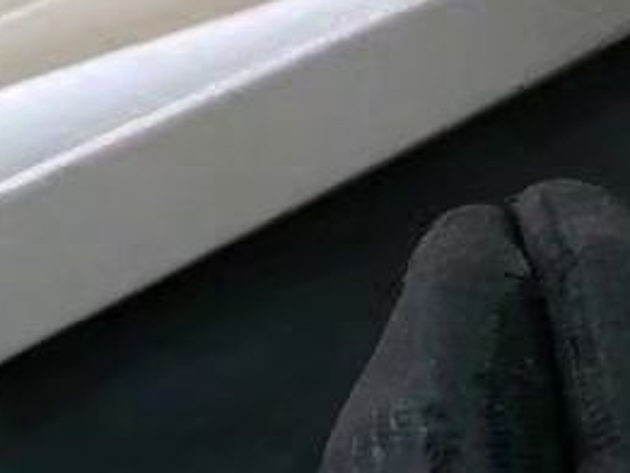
Q: Which is farther from the spot the photo was taken from, the point at (x=445, y=399) or the point at (x=141, y=305)?
[A] the point at (x=445, y=399)
[B] the point at (x=141, y=305)
A: B
Q: i need the depth for the point at (x=611, y=230)
[A] 25.1 cm
[B] 8.0 cm
[C] 14.2 cm
[D] 4.5 cm
A: B
Q: Estimate the true distance between the point at (x=445, y=399) and the point at (x=389, y=377).
A: 0.7 cm.
Q: Estimate the true distance between the point at (x=141, y=305) and the point at (x=611, y=230).
[A] 13.4 cm
[B] 7.8 cm
[C] 2.7 cm
[D] 4.6 cm
A: A
Q: Looking at this photo, what's the depth of the point at (x=389, y=377)?
[A] 4.1 cm
[B] 7.2 cm
A: B
Q: How much more distant than the point at (x=556, y=423) is the point at (x=3, y=30)?
[A] 6.4 cm
[B] 13.3 cm
[C] 9.2 cm
A: B
